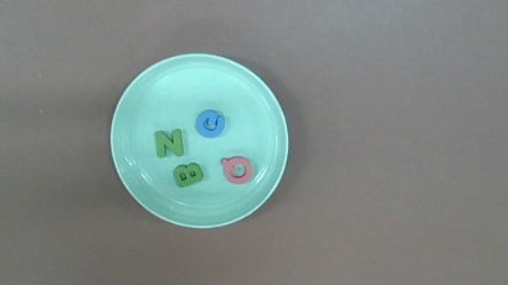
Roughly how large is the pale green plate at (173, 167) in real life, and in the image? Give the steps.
Physical size ≈ 19.8 cm
Edges: (111, 141), (287, 141)
Size in pixels = 287 - 111 = 176 px
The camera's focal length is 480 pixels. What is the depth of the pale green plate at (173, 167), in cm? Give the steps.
Depth = focal length * physical size / size in pixels = 480 * 19.8 / 176 = 54.0 cm
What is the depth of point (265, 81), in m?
0.54
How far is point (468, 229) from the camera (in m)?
0.57
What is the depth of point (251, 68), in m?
0.54
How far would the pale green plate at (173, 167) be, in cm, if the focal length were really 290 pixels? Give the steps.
Depth = focal length * physical size / size in pixels = 290 * 19.8 / 176 = 32.6 cm
